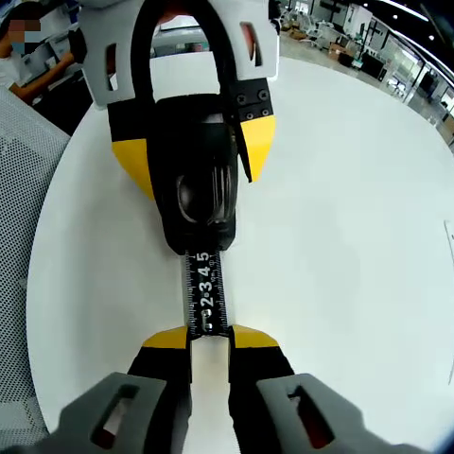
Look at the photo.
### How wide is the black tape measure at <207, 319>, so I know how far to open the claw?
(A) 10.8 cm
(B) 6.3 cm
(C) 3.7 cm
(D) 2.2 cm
(D)

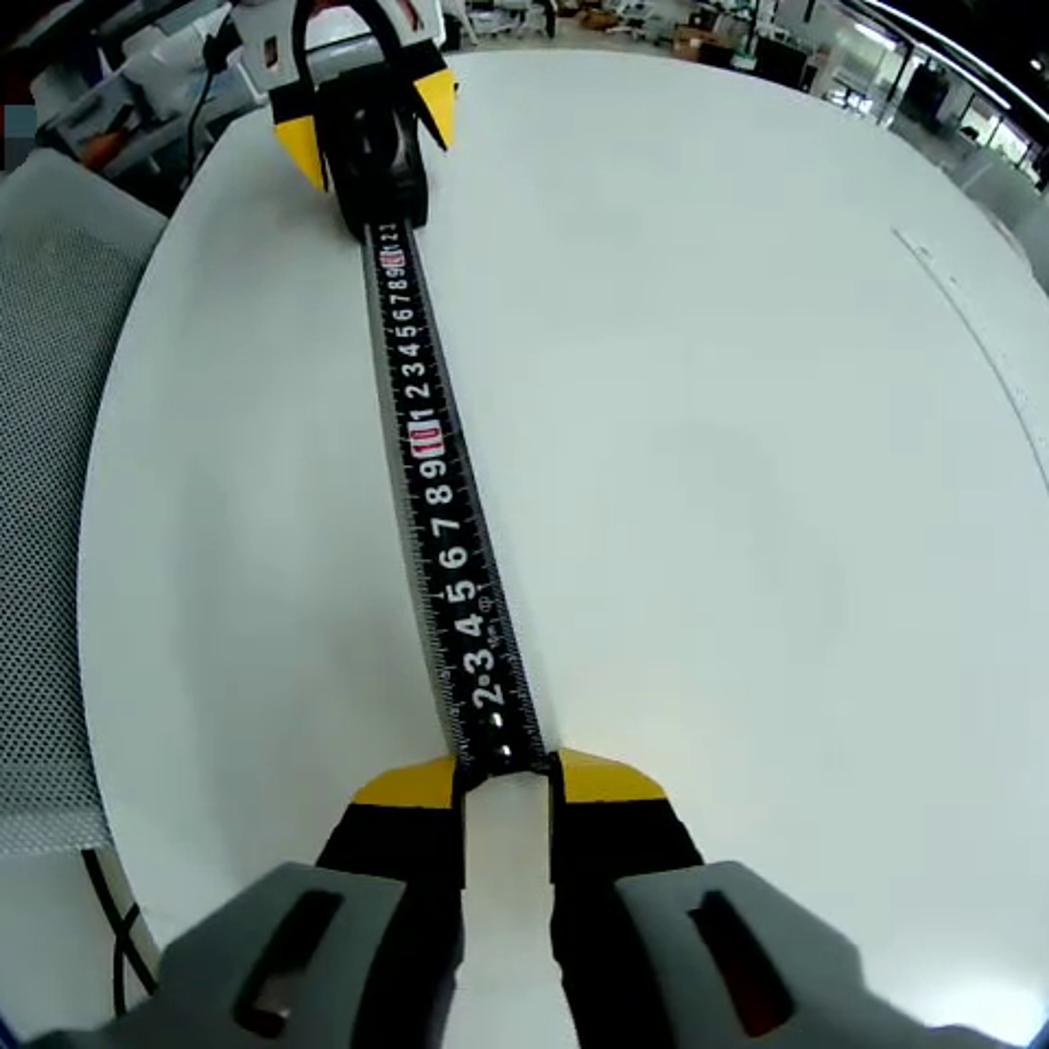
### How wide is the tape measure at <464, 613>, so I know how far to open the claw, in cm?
2.4 cm

